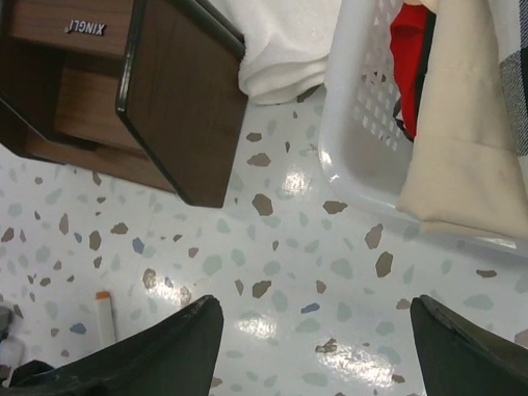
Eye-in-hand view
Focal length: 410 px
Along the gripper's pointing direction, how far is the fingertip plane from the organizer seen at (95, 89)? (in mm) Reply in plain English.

187 millimeters ahead.

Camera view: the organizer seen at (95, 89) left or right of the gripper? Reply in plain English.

I'm going with left.

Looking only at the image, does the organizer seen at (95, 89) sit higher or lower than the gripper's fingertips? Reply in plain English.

In the image, the organizer seen at (95, 89) appears higher than the gripper's fingertips.

